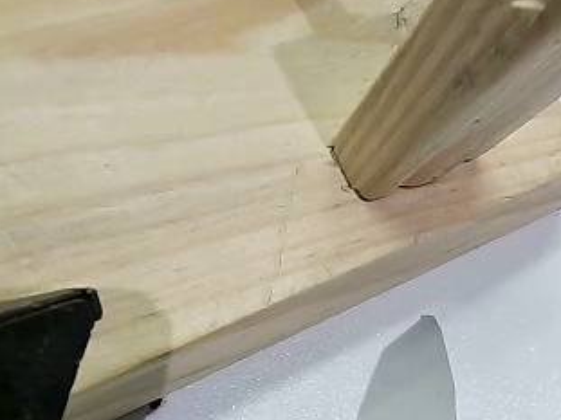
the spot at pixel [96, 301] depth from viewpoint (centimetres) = 10
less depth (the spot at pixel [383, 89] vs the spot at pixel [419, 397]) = spot at pixel [383, 89]
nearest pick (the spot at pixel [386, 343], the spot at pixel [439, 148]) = spot at pixel [439, 148]
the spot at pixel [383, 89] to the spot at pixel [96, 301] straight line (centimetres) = 7
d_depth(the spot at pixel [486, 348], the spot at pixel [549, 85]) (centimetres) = 4
